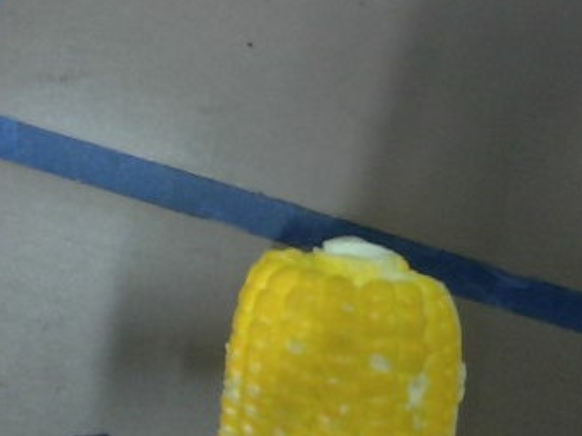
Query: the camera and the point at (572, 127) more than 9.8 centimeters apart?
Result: yep
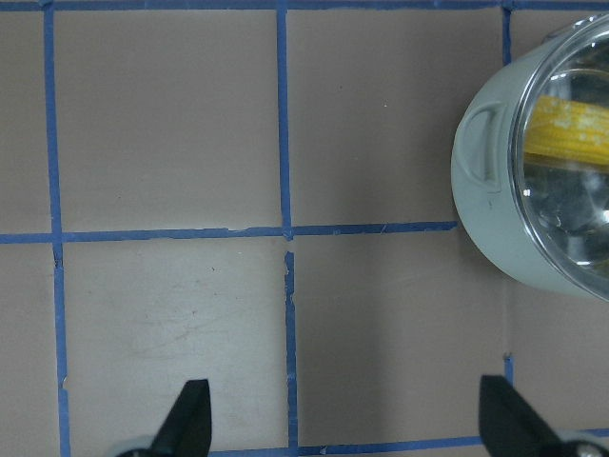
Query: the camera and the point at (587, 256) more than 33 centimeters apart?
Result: yep
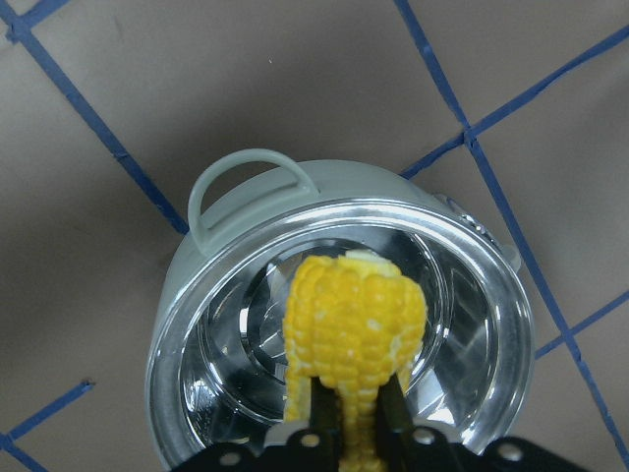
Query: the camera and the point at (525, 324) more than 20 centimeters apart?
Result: yep
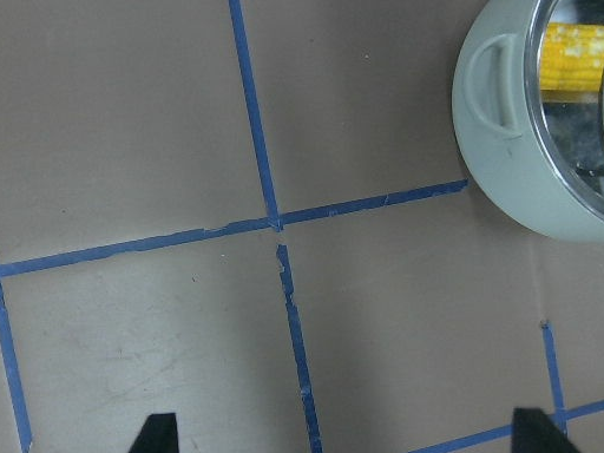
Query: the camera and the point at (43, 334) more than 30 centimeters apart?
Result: yep
